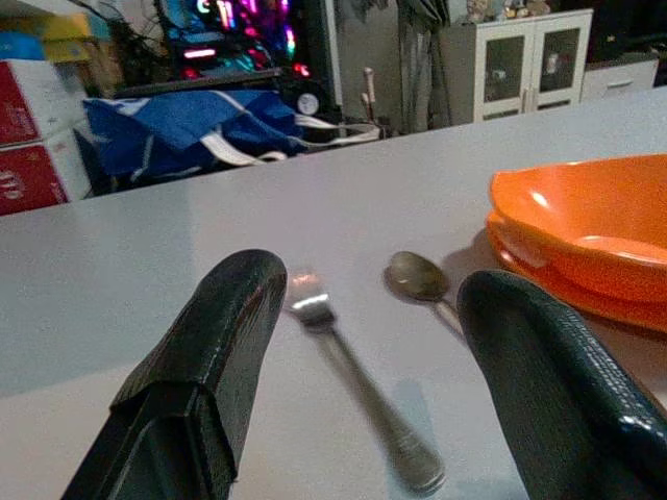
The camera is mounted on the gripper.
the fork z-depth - 22.8 cm
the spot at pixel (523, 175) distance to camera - 33.4 cm
